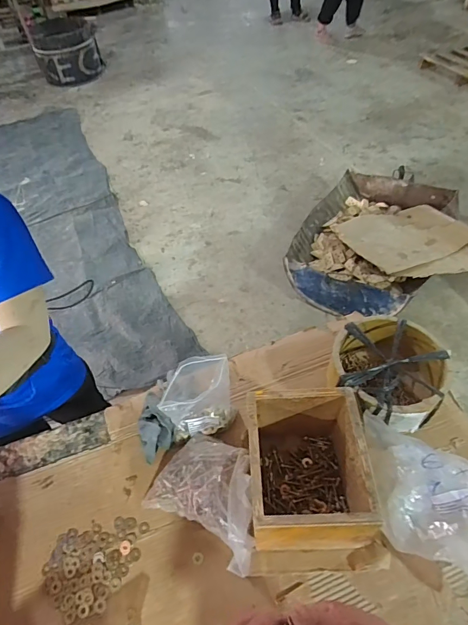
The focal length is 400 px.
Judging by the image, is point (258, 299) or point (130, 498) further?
point (258, 299)

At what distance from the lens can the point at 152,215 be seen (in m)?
2.355

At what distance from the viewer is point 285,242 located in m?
2.217

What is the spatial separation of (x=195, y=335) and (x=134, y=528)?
1.177 m

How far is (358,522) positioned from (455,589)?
240mm

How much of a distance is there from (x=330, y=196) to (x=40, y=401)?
1.753 m

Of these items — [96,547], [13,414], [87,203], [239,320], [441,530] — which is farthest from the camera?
[87,203]

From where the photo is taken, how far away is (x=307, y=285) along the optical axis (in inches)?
70.48

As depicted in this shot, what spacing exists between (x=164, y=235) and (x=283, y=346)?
1.507 m

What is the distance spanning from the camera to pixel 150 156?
2.711 m

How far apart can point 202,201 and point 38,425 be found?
166.1cm

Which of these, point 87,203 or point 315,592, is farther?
point 87,203

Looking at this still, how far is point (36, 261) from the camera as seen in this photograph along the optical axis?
2.246 feet

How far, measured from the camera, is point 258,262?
2060 mm

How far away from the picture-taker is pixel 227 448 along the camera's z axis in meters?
0.689

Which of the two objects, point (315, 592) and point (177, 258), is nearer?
point (315, 592)

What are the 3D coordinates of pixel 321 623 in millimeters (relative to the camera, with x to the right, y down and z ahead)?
(92, 327, 420)

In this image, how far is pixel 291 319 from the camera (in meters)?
1.914

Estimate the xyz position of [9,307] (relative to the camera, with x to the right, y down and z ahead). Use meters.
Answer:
(-0.359, -0.007, 0.638)

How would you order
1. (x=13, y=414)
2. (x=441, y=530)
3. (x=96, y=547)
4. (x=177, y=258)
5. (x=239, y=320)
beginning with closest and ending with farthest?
(x=441, y=530), (x=96, y=547), (x=13, y=414), (x=239, y=320), (x=177, y=258)

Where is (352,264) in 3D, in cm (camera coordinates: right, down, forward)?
(54.6, -22.2, 184.4)

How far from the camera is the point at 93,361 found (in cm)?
179.2

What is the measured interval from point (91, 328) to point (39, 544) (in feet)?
4.278
